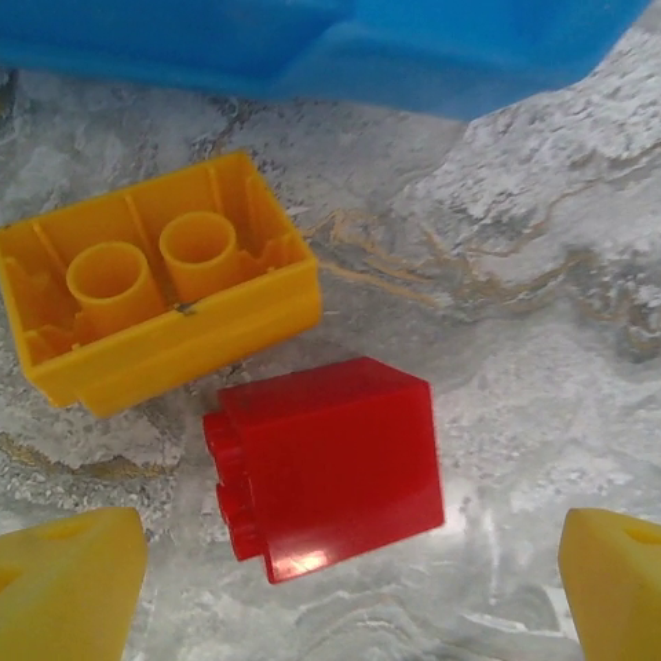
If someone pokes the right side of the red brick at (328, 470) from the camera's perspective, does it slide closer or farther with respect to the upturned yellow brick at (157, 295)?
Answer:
closer
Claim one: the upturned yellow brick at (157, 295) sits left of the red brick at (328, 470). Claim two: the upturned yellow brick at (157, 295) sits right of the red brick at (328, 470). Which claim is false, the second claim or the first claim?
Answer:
the second claim
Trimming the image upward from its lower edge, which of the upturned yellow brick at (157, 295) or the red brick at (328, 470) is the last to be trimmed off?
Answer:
the upturned yellow brick
